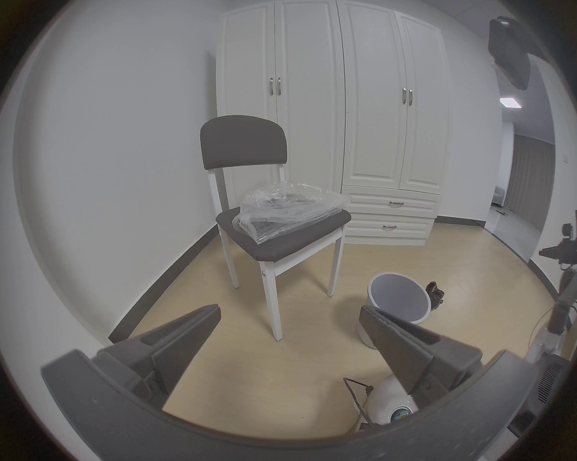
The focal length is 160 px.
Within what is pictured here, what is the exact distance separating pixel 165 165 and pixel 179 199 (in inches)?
8.96

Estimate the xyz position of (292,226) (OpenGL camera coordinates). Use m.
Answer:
(0.010, 0.012, -0.381)

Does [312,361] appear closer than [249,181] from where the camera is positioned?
Yes

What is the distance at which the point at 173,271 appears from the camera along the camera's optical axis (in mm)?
810

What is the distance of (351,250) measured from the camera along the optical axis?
3.497 ft

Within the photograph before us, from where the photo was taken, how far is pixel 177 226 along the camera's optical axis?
856 millimetres

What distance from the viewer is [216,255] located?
1047 millimetres

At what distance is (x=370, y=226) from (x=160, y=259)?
1365 mm

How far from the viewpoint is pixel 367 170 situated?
86.8 centimetres

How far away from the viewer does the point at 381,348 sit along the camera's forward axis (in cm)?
6.7

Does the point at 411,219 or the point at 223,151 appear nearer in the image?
the point at 223,151

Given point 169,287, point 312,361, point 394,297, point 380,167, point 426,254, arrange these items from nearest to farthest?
point 312,361, point 394,297, point 169,287, point 380,167, point 426,254

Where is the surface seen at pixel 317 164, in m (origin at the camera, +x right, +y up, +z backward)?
(0.179, 0.407, -0.899)

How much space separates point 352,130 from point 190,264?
1.34 meters

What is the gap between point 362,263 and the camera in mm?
936

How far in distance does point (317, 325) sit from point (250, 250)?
47.8 cm

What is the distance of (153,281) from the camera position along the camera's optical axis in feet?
2.17

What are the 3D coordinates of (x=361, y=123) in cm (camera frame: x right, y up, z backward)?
(42.4, 63.0, -74.1)

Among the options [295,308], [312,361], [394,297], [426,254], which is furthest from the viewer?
[426,254]

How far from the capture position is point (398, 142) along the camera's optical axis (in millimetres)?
748

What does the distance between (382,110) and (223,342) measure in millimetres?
1425

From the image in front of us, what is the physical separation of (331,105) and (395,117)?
0.40 m
